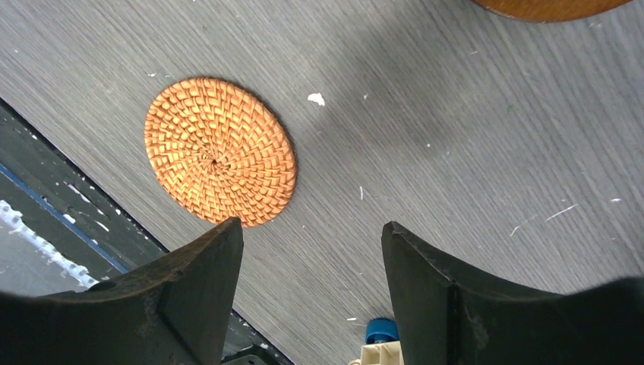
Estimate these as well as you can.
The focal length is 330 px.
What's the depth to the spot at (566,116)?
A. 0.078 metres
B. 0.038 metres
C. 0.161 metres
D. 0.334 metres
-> C.
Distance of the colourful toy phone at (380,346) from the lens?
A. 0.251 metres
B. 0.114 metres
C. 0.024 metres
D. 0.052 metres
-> A.
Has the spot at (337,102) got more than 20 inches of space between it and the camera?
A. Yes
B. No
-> B.
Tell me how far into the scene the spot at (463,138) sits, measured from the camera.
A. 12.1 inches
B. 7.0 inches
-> B.
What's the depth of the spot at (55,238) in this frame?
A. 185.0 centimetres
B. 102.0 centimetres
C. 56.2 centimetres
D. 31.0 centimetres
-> D.
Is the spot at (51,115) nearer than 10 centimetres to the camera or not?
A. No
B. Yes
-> A.
